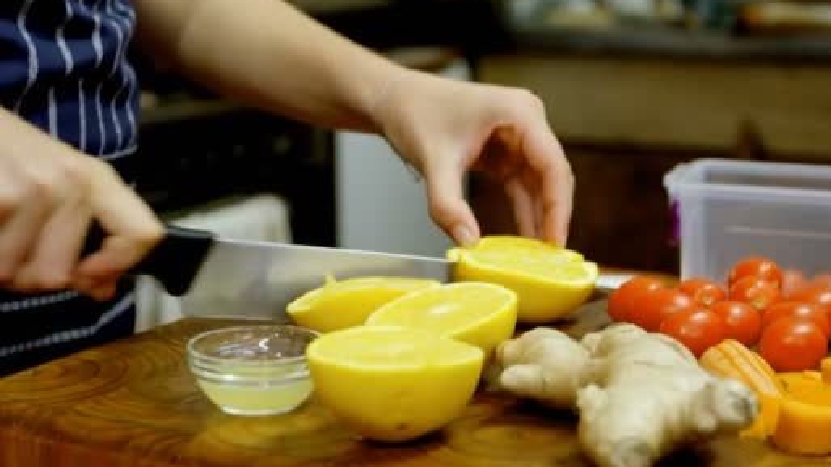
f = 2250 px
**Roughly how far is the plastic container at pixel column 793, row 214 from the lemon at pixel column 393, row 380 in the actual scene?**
Around 497 mm.

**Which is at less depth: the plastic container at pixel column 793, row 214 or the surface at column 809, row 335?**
The surface at column 809, row 335.

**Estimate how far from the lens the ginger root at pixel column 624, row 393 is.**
Around 956 mm.

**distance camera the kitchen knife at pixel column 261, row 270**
Around 1166 mm.

